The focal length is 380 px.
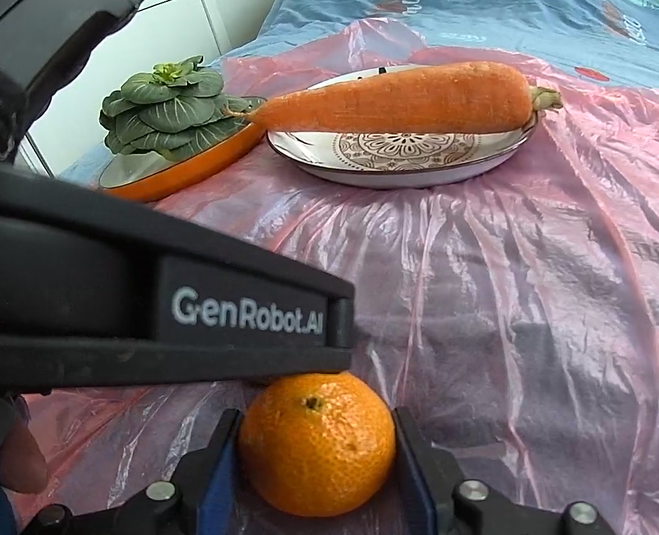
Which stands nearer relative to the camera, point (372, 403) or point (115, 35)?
point (372, 403)

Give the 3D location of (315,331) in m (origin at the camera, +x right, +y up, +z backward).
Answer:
(-0.002, -0.011, -0.067)

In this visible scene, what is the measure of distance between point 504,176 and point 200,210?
0.170 metres

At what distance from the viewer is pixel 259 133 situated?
298 millimetres

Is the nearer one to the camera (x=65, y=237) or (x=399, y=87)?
(x=65, y=237)

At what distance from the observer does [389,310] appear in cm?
14.0

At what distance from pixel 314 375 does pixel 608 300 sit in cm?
10.8

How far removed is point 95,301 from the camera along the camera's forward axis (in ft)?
0.116

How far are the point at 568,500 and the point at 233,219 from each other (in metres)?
0.193

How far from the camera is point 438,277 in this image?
0.145 metres

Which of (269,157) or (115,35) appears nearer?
(269,157)

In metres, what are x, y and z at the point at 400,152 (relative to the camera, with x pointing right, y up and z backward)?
(0.045, 0.073, -0.232)

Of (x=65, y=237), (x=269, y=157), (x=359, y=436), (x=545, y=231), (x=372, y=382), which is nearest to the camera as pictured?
(x=65, y=237)

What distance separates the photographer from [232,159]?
11.09 inches

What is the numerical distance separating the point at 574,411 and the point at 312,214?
0.491ft

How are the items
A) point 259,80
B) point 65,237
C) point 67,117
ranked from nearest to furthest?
point 65,237, point 259,80, point 67,117

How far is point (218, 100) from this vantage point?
0.303m

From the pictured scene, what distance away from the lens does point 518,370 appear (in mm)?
107

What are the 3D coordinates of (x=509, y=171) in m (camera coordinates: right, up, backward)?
(0.100, 0.056, -0.194)

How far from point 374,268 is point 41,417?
0.540 feet

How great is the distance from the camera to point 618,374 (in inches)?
3.63

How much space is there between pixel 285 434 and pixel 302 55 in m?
0.402

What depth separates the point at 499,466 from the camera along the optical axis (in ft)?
0.292
